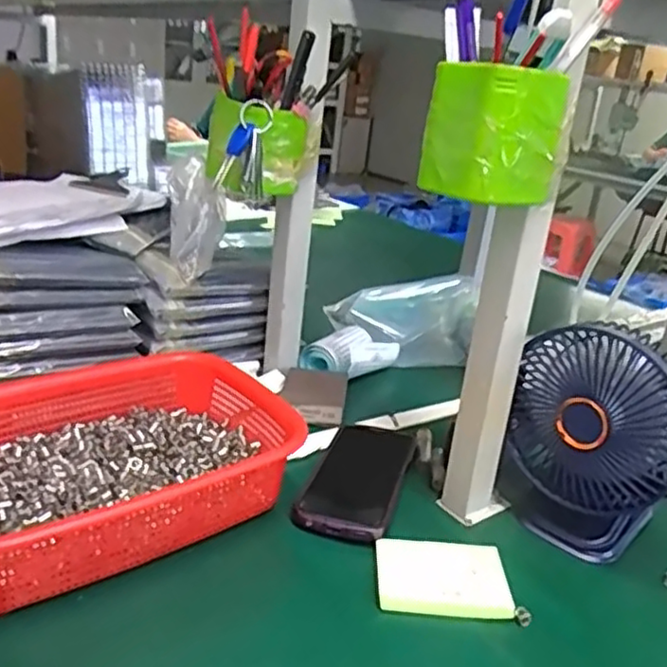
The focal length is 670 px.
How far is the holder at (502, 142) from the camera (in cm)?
44.1
